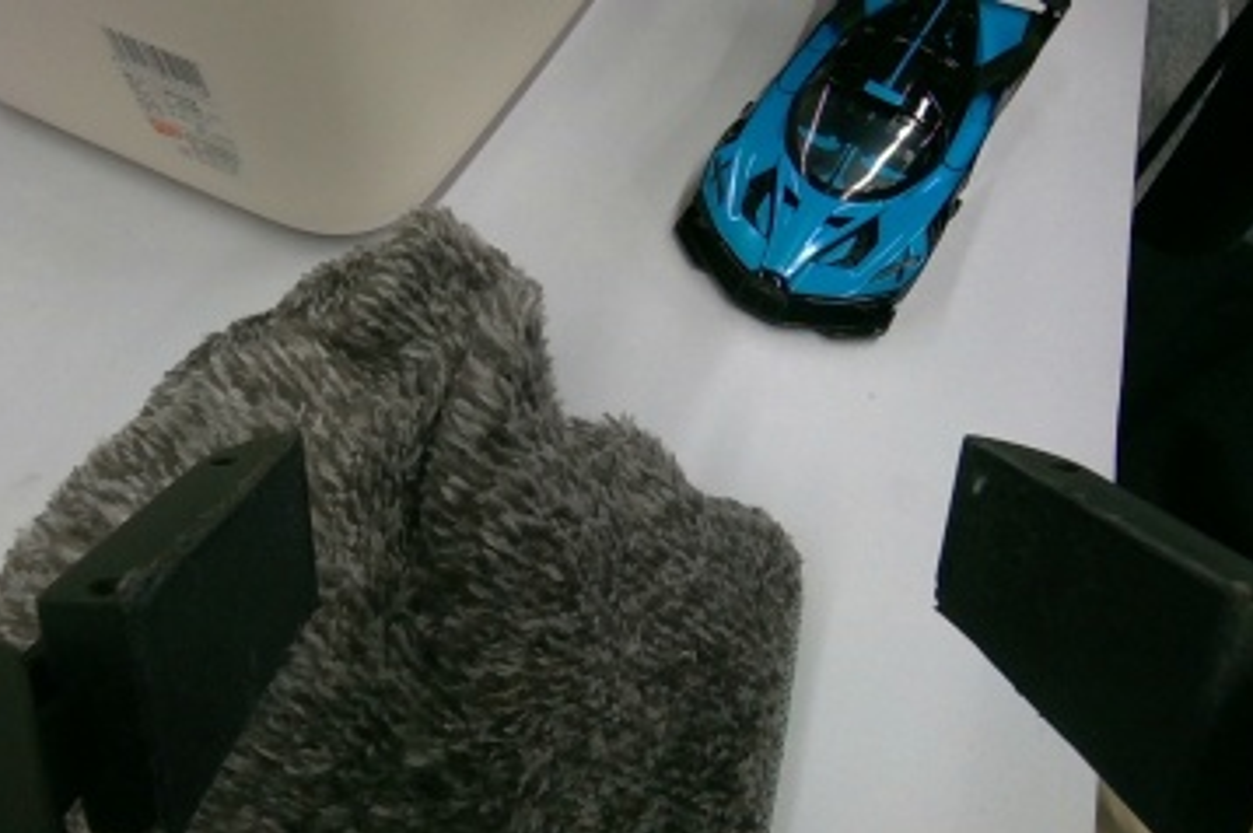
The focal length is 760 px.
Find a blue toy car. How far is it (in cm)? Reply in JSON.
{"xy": [820, 211], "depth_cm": 20.9}
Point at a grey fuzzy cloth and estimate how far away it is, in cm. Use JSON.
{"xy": [530, 684], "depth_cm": 11.0}
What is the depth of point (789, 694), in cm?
15.6
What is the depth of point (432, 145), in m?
0.207
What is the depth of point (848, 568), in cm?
18.6
